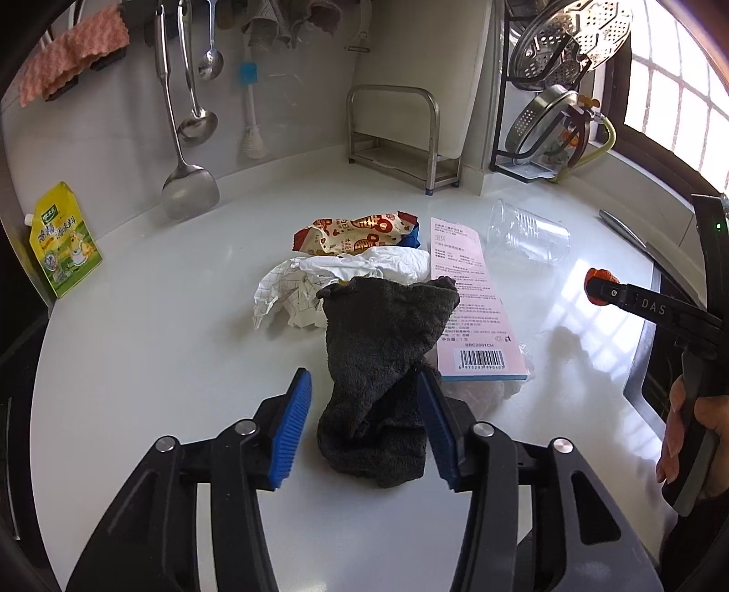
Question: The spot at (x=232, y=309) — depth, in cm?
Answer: The camera is 24.5 cm from the spot at (x=232, y=309).

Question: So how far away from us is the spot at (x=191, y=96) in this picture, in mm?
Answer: 253 mm, roughly.

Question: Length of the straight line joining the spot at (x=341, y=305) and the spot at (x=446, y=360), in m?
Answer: About 0.067 m.

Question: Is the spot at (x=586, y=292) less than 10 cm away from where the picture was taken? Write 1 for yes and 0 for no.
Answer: 0

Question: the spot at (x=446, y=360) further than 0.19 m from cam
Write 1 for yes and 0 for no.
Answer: 0

